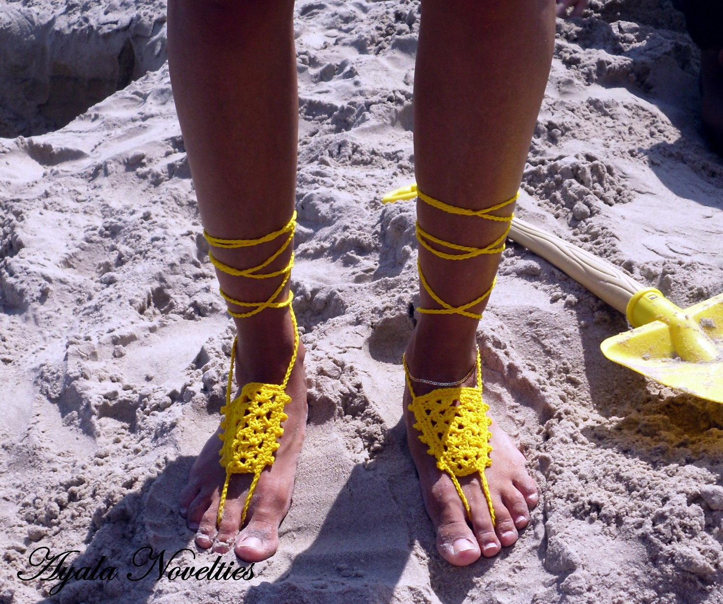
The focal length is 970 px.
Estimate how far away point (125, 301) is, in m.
1.066
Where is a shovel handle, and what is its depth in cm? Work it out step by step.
Location: (577, 264)
Edges: (512, 225), (632, 296)
Span in the image = sqrt((632 - 512)^2 + (296 - 225)^2) = 139 px
True span ≈ 14.0 cm
Distance from the camera = focal length * true span / span in the image = 970 * 14.0 / 139 = 97.7 cm
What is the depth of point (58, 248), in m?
1.181
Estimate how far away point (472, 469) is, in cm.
81.3
